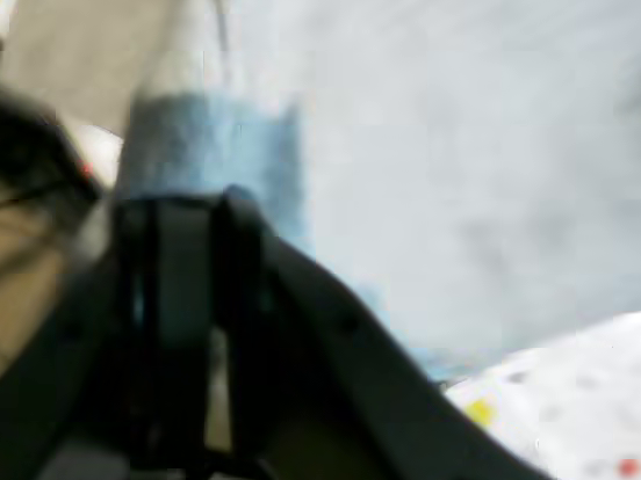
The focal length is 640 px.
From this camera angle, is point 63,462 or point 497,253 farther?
point 497,253

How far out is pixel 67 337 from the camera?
0.254 feet

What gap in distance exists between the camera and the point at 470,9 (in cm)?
20.0

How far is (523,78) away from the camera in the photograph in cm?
21.1

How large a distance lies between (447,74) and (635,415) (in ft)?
0.531

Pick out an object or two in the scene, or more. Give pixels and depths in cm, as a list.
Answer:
- shirt (505, 59): 20.8 cm

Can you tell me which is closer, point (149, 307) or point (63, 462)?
point (63, 462)

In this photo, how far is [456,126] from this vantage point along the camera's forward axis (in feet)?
0.666

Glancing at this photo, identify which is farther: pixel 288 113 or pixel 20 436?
pixel 288 113

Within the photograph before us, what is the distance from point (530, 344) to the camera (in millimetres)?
251

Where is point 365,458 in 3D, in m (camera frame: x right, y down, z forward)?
(0.004, 0.022, 0.064)

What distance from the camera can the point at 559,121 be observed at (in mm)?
218

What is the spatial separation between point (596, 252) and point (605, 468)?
0.295ft

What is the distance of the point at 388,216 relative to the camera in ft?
0.641

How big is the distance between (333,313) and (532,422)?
20.1 cm

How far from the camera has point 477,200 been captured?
0.208m

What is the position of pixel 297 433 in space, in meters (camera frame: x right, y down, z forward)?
(-0.003, 0.025, 0.082)

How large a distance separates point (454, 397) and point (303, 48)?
14.0 centimetres
